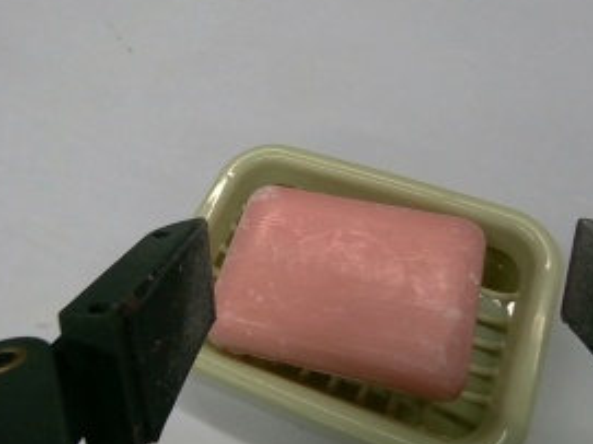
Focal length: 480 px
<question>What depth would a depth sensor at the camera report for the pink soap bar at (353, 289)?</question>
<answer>I'd say 13.5 centimetres.</answer>
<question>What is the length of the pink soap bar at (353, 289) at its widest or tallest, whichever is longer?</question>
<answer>Probably 7.5 centimetres.</answer>
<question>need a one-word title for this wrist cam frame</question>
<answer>Soap</answer>
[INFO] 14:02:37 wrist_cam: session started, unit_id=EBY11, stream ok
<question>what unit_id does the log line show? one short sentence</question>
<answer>The unit_id is EBY11.</answer>
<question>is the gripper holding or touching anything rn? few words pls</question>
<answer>Not holding anything, jaws open</answer>
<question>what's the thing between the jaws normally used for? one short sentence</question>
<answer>It's a bar of soap in a dish, used for washing hands or skin.</answer>
